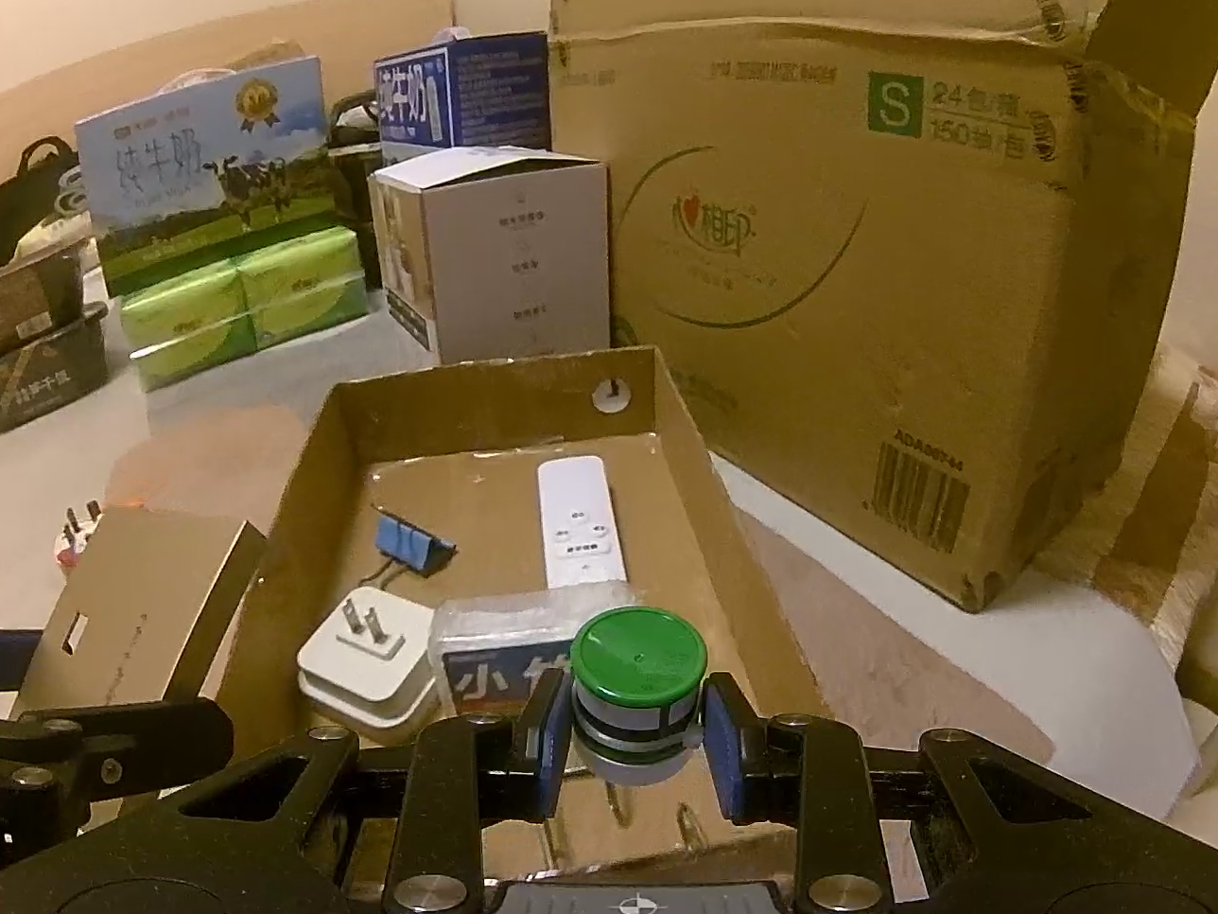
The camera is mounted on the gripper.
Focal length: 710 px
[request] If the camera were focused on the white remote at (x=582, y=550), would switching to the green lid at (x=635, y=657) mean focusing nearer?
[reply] Yes.
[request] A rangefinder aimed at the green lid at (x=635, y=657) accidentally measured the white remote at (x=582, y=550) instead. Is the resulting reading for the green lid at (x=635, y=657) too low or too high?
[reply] Too high.
